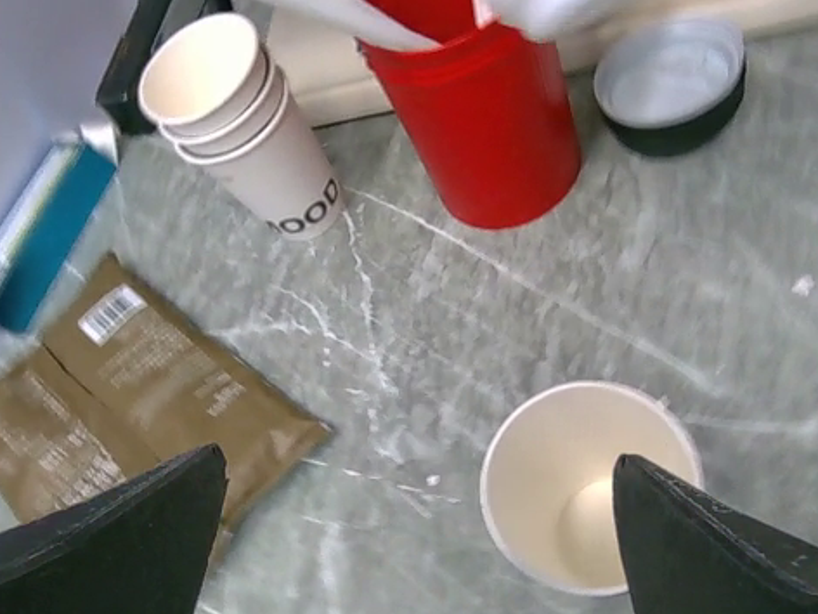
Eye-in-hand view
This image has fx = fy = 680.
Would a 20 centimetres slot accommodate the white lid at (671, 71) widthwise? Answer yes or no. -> yes
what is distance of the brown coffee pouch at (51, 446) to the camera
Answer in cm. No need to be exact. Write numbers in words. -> fifty centimetres
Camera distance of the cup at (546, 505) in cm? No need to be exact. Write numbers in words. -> thirty-five centimetres
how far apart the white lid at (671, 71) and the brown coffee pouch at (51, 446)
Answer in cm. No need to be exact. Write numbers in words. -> fifty centimetres
